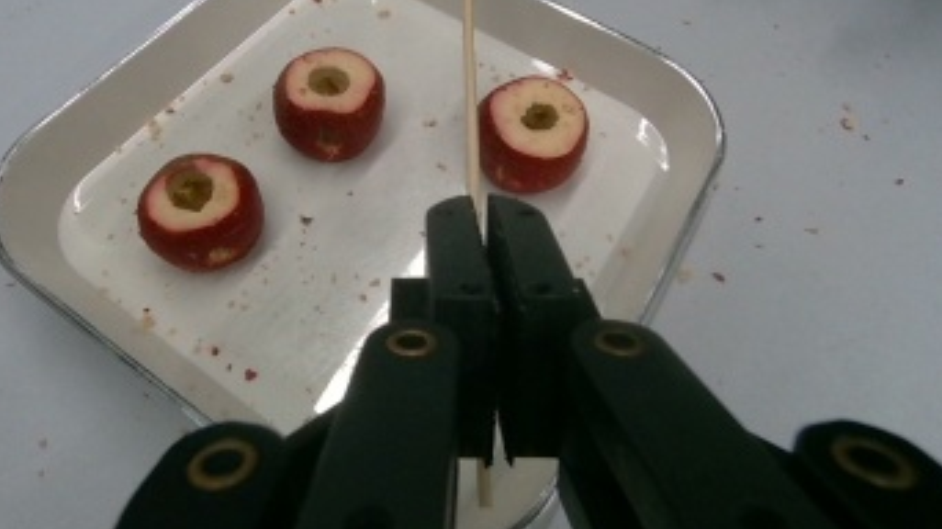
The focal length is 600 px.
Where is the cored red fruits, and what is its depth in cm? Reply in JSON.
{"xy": [326, 106], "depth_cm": 15.3}
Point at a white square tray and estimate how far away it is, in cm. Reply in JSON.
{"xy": [665, 106], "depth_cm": 17.7}
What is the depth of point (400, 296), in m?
0.085
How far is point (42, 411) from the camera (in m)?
0.135
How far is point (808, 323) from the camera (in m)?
0.154
